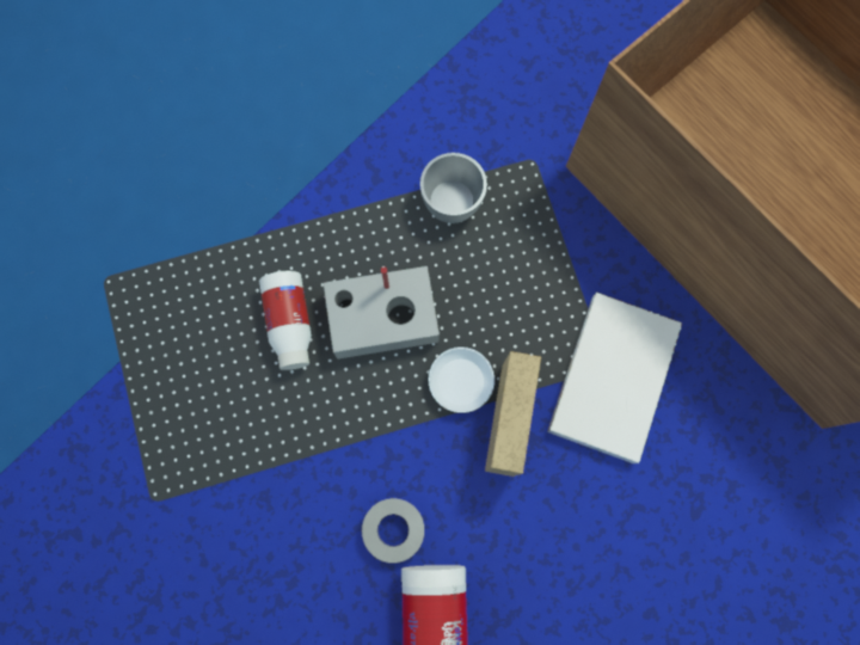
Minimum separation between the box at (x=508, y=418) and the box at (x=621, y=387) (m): 0.028
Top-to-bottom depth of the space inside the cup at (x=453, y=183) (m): 0.049
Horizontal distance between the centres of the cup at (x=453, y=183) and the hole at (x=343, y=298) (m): 0.165
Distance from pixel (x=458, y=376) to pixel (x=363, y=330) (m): 0.111
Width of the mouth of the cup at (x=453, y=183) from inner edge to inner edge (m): 0.063
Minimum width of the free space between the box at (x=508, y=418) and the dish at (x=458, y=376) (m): 0.007
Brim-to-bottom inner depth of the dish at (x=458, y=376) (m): 0.016
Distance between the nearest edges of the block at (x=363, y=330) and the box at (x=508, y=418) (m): 0.072
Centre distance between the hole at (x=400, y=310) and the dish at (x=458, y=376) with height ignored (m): 0.092
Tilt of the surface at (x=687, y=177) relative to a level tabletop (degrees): 90
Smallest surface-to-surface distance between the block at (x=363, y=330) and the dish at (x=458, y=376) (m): 0.015
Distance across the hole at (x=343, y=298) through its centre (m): 0.019
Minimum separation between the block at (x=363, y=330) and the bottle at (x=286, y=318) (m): 0.022
